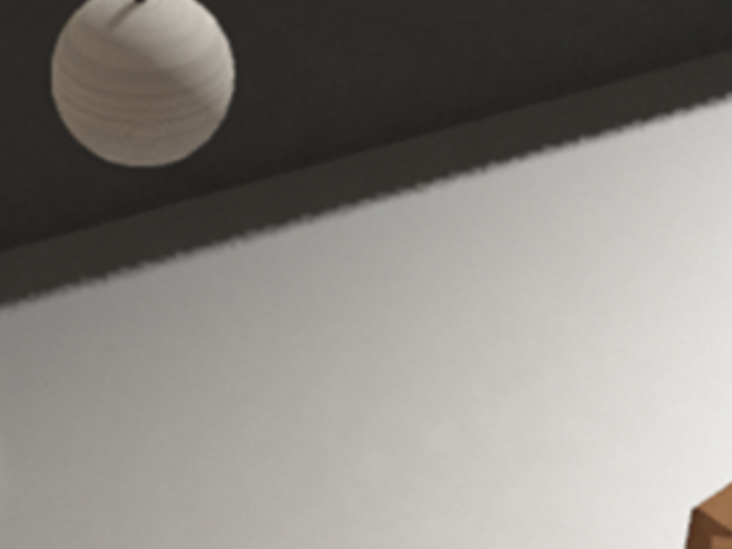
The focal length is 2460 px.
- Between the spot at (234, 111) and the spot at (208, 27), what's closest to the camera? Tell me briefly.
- Looks like the spot at (208, 27).
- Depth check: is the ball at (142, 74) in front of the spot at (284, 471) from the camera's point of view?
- yes
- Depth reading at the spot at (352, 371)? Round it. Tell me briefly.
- 41 inches.
